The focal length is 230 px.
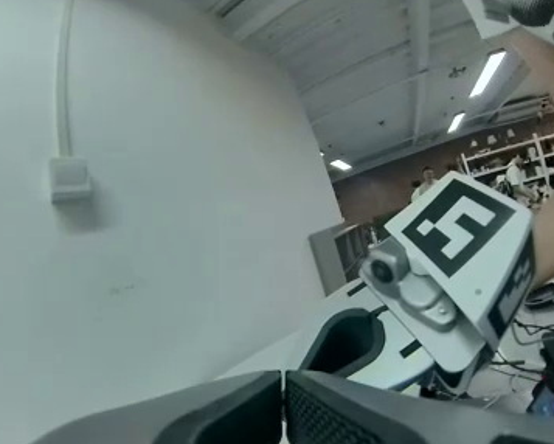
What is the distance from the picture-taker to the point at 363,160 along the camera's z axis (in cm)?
469.6

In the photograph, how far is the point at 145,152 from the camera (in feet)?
2.076

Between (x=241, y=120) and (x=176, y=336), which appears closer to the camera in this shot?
(x=176, y=336)

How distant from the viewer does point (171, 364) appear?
49.5 centimetres

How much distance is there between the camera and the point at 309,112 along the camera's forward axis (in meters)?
3.014

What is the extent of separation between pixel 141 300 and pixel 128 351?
12.5 centimetres

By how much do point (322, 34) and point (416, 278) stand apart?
91.92 inches

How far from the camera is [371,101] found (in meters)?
3.085

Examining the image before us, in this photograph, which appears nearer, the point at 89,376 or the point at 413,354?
the point at 413,354

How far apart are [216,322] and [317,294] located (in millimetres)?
741

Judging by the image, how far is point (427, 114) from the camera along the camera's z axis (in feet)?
12.054

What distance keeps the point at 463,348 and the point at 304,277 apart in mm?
1127

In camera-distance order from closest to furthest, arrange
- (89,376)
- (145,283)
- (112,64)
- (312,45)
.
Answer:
(89,376), (145,283), (112,64), (312,45)

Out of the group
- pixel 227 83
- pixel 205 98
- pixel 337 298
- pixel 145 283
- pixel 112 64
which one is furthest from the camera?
pixel 227 83

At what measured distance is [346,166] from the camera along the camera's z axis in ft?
14.556

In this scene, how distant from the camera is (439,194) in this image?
0.134 metres

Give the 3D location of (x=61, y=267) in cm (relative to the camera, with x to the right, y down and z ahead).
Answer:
(-44.3, 8.1, 37.5)

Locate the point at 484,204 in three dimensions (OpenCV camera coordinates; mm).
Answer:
(116, -13, 107)

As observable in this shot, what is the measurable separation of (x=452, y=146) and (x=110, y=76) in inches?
207.47

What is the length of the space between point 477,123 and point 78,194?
19.475 ft

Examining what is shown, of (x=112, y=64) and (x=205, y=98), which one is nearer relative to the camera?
(x=112, y=64)

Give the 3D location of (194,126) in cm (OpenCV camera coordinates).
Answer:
(-30.8, -36.5, 84.4)

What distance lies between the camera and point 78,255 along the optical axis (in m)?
0.412
